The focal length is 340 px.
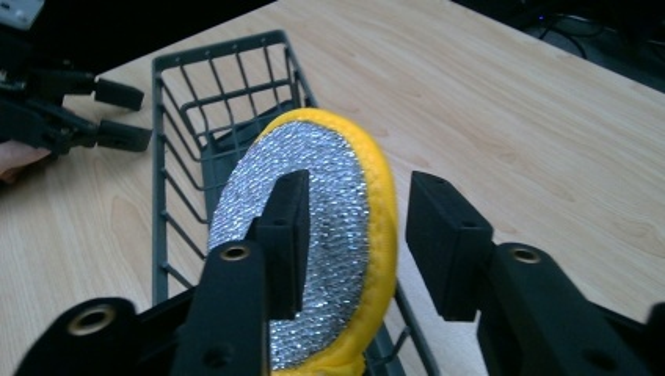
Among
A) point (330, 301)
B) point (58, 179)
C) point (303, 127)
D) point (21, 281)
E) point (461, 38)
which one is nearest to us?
point (330, 301)

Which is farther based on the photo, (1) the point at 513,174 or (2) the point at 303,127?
(1) the point at 513,174

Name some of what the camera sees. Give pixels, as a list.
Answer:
- basket (226, 77)

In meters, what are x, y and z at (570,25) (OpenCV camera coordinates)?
(1.077, -0.733, 1.529)

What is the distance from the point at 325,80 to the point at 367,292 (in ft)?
0.96

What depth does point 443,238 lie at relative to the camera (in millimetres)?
79

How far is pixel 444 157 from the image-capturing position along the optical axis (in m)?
0.29

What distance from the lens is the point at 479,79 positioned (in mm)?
353

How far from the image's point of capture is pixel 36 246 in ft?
0.86

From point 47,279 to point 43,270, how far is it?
1.1 cm

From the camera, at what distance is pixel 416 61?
376 millimetres

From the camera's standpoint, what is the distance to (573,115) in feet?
1.03

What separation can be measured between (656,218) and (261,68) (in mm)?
381

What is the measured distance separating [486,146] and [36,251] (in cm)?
37.5

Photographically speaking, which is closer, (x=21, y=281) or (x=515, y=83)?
(x=21, y=281)

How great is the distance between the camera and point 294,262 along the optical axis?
7.5 centimetres

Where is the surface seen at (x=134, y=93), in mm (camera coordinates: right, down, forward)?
(-201, -96, 345)

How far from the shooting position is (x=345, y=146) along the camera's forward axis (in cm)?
12.9
